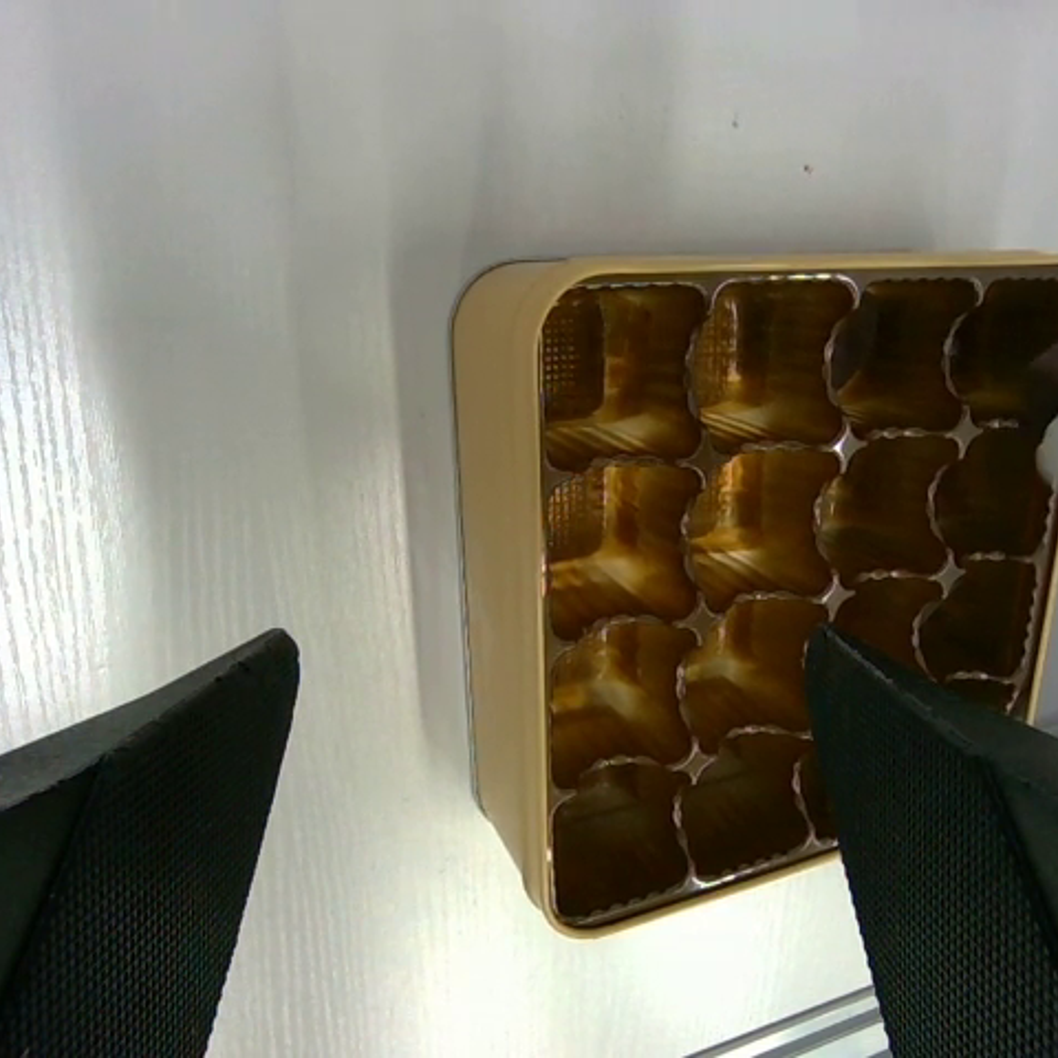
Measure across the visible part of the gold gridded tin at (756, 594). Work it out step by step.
True size ≈ 18.8 cm
Edge pixels: (467, 599), (1053, 590)
Size in the image = √((1053 − 467)² + (599 − 590)²) = 586 px
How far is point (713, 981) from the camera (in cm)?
35.2
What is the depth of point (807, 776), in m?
0.272
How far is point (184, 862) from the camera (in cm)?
10.5
